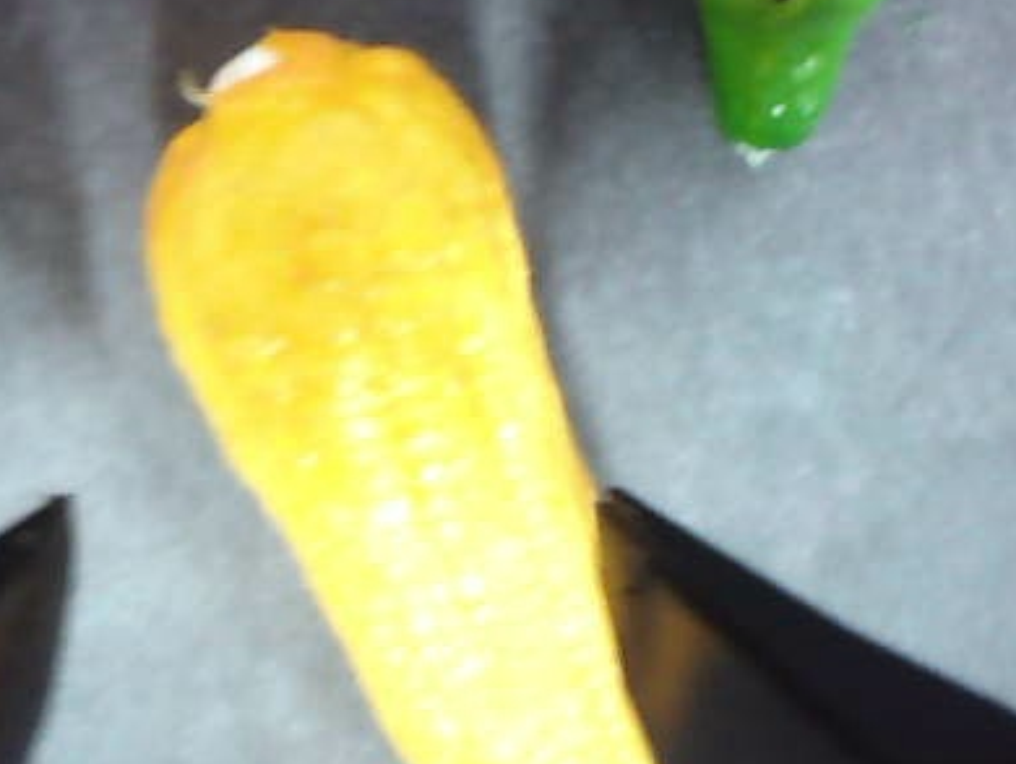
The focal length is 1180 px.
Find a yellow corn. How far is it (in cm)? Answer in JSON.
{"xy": [337, 259], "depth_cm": 12.0}
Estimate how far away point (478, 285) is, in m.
0.125
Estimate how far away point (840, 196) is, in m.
0.177
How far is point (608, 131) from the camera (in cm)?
16.6
